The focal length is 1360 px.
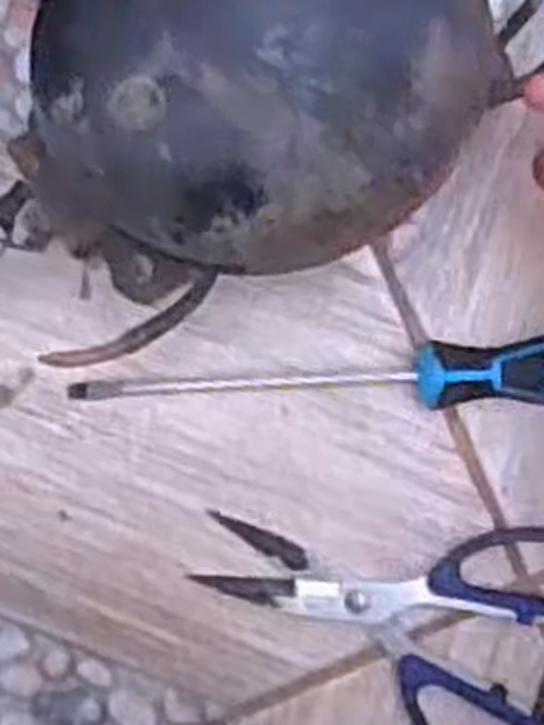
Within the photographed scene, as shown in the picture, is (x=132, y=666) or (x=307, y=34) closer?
(x=307, y=34)

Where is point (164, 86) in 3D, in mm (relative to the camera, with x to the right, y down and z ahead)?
(-34, -86, 418)

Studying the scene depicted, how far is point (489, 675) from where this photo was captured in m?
0.60

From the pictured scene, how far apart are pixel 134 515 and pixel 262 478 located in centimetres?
5.7

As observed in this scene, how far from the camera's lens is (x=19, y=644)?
604 mm

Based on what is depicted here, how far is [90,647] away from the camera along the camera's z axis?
60.2 cm

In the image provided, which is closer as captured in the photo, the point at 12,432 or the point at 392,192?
the point at 392,192

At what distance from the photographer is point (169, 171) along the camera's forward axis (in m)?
0.42

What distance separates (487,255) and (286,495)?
136 mm

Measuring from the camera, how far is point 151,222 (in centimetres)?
42.9

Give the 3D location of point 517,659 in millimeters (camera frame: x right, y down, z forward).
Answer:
(105, 125, 600)

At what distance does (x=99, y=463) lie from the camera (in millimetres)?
598

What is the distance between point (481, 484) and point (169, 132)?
0.25 metres

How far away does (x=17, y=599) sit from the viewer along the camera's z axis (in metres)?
0.60

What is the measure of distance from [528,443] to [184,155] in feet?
0.80

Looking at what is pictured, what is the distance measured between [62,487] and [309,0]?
0.875ft

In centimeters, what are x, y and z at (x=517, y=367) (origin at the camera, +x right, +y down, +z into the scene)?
(10.2, 0.2, 57.0)

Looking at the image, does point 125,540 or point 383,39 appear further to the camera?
point 125,540

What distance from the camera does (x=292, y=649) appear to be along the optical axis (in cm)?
60.0

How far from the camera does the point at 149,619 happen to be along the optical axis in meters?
0.60

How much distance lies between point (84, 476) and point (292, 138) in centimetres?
23.1
